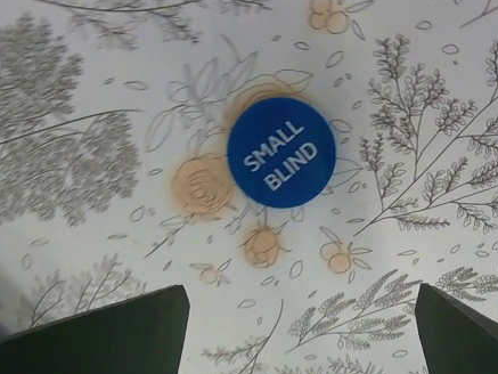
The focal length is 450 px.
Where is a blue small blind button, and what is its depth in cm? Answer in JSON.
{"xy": [282, 147], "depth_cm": 19.7}
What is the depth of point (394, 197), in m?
0.210
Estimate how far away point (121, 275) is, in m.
0.216
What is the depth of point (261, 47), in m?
0.187
